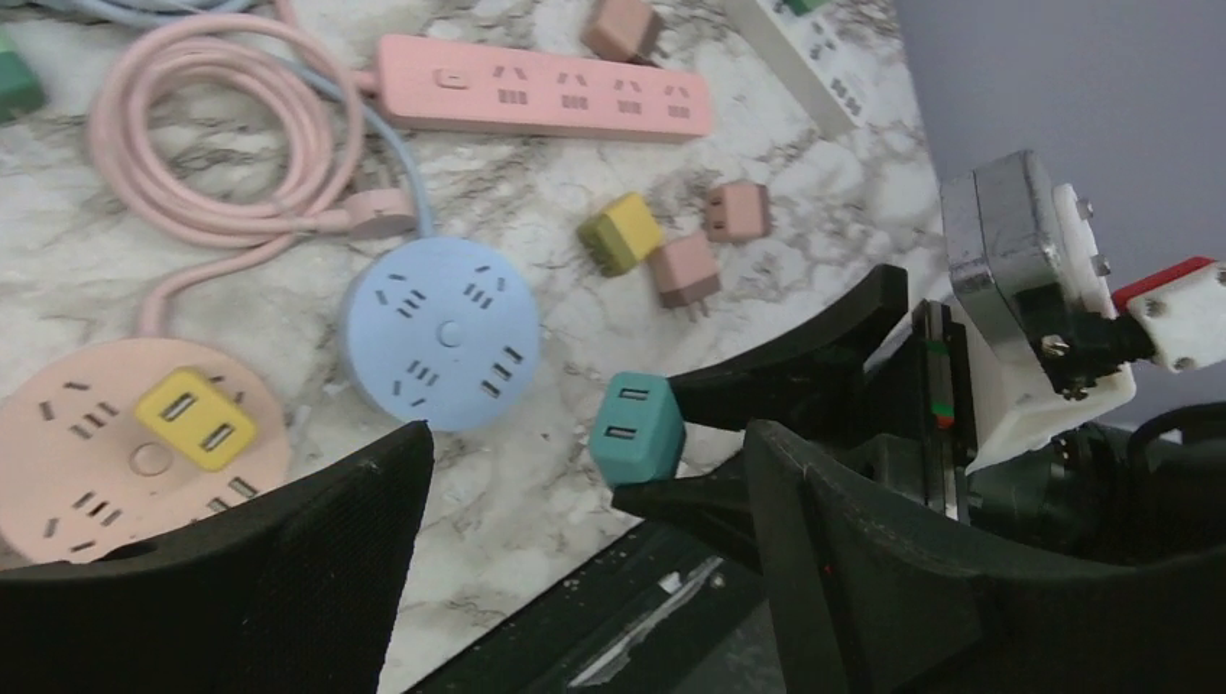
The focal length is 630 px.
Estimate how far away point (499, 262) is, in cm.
36.2
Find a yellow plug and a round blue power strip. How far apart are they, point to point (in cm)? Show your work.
Yellow plug: at (190, 412), depth ≈ 24.4 cm
Round blue power strip: at (440, 321), depth ≈ 34.3 cm
Difference in the image plane ≈ 8.2 cm
Depth difference = 34.3 − 24.4 = 9.9 cm
Straight-line distance = √(difference in the image plane² + depth difference²) = √(8.2² + 9.9²) = 12.9 cm
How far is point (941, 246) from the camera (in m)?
0.66
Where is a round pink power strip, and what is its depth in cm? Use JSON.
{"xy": [100, 487], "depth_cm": 26.4}
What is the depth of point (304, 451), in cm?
33.3
